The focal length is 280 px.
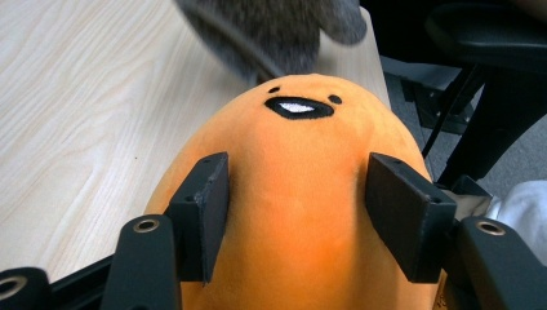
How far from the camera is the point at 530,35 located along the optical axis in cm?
28.1

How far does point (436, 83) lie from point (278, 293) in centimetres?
162.3

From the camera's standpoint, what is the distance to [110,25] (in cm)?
29.5

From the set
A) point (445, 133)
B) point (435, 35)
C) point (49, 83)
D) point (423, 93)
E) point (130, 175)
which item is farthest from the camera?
point (423, 93)

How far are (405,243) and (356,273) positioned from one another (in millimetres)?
17

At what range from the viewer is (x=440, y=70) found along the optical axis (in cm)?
135.6

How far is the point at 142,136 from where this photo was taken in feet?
0.700

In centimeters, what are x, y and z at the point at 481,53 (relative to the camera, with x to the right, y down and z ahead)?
(20.1, -9.8, 26.9)

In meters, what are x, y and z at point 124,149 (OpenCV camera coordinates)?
(-0.109, -0.004, 0.204)

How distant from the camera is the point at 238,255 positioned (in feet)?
0.262

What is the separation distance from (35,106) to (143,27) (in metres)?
0.138

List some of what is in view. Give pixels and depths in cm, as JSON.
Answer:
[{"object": "plush", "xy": [303, 194], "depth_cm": 8.1}]

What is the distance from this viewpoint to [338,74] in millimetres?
296

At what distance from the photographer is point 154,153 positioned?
206 mm

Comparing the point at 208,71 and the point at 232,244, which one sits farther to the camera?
the point at 208,71

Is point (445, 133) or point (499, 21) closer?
point (499, 21)

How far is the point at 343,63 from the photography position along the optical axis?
0.309m

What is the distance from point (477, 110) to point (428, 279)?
427 mm
